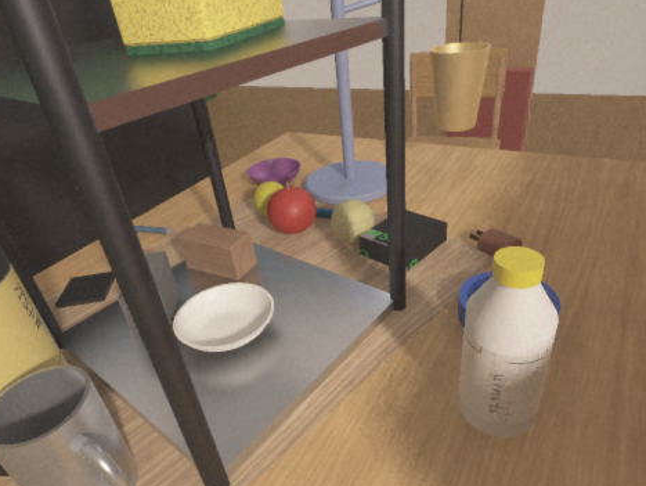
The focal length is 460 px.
viewer distance to the plug near <494, 241>:
53.2cm
camera range gap the cup near <458, 83> over the bowl near <223, 316>:
16.2cm
the sponge near <197, 11> range from camera:
27.7cm
the spot at <498, 56>-the spot at <195, 258> closer to camera:
the spot at <195, 258>
distance between the spot at <195, 258> and the sponge near <197, 11>:
32.6cm
